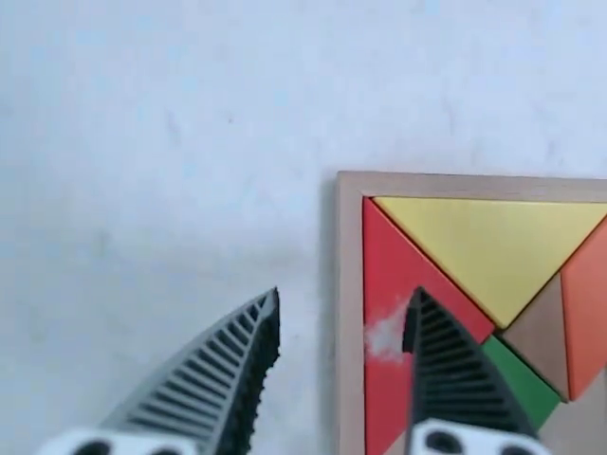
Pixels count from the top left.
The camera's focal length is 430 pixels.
Check whether the distance from the camera to point x=302, y=82 is below 0.38 metres.

Yep.

Using depth, how far is point x=579, y=388 from point x=64, y=401? Report lengths in meters.

Around 0.187 metres.

Would you say point x=322, y=20 or point x=384, y=258 is farther from the camera?

Point x=322, y=20.

Need depth of point x=386, y=439 from the camera. Report lengths in meters.

Around 0.151 metres.

Where along the depth axis is point x=591, y=411, counting from the camera? Report lengths in meters.

Around 0.165 metres.

Check whether the distance from the camera to point x=64, y=401 exceeds 0.2 metres.

Nope.

